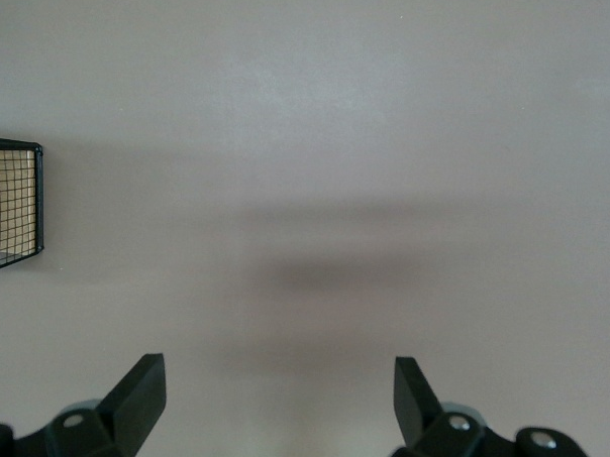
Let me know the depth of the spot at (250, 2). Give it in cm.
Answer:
50 centimetres.
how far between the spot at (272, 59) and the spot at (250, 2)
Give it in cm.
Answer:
7 centimetres.
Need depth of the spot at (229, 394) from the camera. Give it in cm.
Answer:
61 centimetres.
